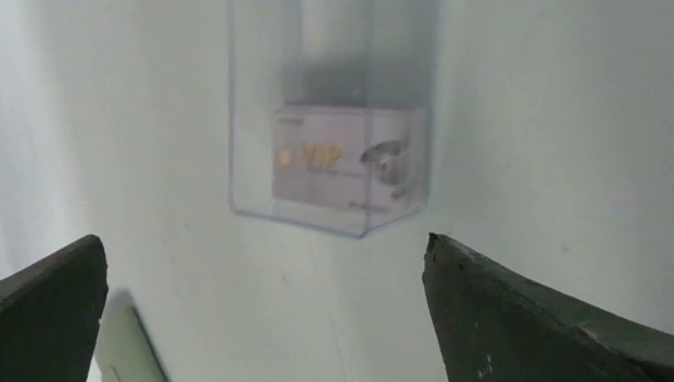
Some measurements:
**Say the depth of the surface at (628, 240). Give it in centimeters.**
25.4 cm

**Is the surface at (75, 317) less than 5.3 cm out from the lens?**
nope

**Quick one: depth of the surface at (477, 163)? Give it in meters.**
0.288 m

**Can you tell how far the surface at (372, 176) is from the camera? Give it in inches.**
11.4 in

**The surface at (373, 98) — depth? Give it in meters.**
0.318 m

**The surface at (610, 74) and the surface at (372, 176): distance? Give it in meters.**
0.116 m

